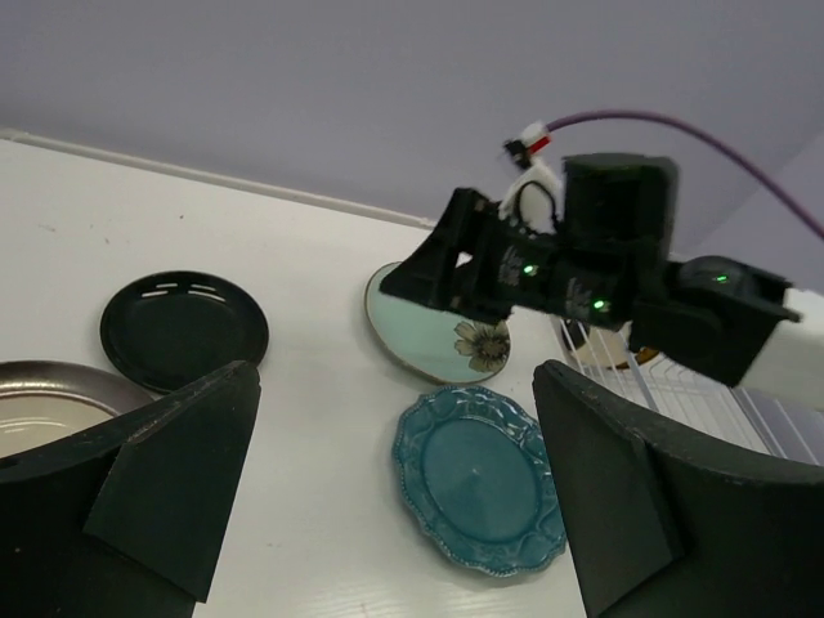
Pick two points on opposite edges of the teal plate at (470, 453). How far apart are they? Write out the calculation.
Real size: about 19.4 cm
Edges: (453, 387), (499, 576)
Apparent size = sqrt((499 - 453)^2 + (576 - 387)^2) = 195 px
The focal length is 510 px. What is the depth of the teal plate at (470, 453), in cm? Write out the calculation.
Depth = focal length * real size / apparent size = 510 * 19.4 / 195 = 50.7 cm
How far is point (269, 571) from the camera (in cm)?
38.7
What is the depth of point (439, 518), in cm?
45.7
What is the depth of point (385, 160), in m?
0.716
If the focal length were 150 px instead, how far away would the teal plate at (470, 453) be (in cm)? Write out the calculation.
Depth = focal length * real size / apparent size = 150 * 19.4 / 195 = 14.9 cm
